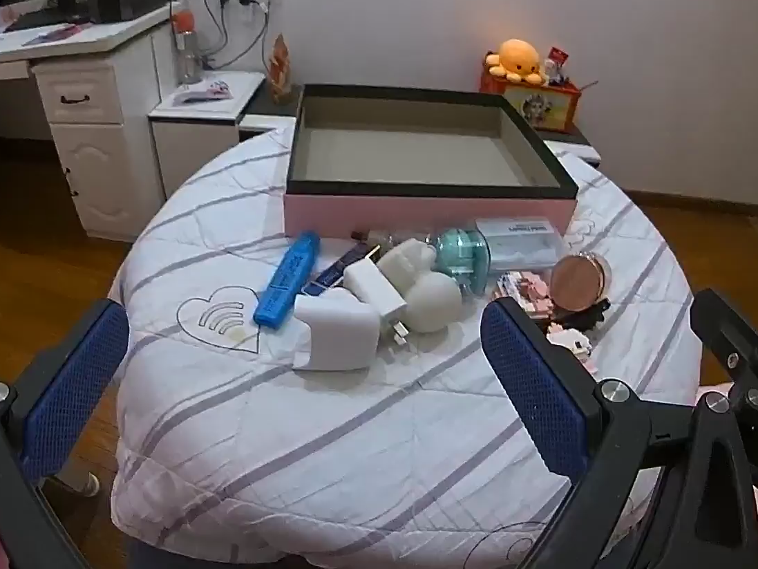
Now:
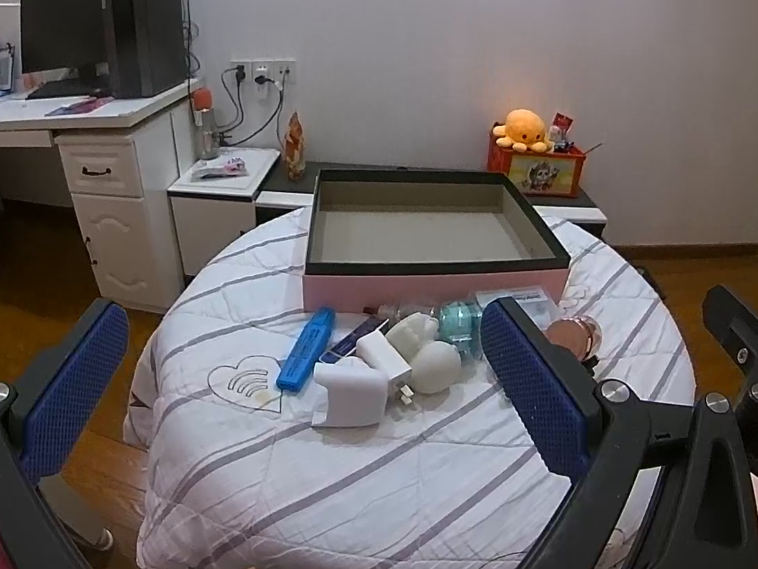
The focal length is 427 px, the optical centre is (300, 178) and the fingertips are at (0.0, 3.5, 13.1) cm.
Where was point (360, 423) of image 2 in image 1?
[347, 366]
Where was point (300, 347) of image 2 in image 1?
[281, 276]
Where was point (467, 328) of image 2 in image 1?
[468, 258]
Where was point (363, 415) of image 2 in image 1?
[350, 357]
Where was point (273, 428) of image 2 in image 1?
[250, 372]
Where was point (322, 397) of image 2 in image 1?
[304, 336]
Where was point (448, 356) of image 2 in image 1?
[447, 290]
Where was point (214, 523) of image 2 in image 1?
[185, 482]
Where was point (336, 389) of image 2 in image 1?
[320, 327]
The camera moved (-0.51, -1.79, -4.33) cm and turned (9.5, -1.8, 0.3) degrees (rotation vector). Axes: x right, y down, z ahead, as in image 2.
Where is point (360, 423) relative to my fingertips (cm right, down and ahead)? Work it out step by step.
In image 1: (347, 366)
Lens distortion: too large to triangulate
Estimated depth ≈ 27.7 cm
Right of the camera ≈ 4.5 cm
Down from the camera ≈ 18.2 cm
From the fingertips = (right, down, depth) - fingertips = (4.5, 18.2, 27.7) - (0.0, 3.5, 13.1) = (4.5, 14.7, 14.6) cm
Between the fingers? no
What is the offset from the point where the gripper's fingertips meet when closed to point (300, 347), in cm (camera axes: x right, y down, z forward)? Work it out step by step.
In image 1: (281, 276)
Lens distortion: small
Corrected for the turn = (281, 276) rotated by (-9.5, 1.8, -0.3) degrees = (295, 354)
Disparity in y = 354 - 347 = 7 px, too small to triangulate
Estimated depth ≈ 35.2 cm
Right of the camera ≈ 0.1 cm
Down from the camera ≈ 14.8 cm
From the fingertips = (right, down, depth) - fingertips = (0.1, 14.8, 35.2) - (0.0, 3.5, 13.1) = (0.1, 11.3, 22.1) cm
Between the fingers? no
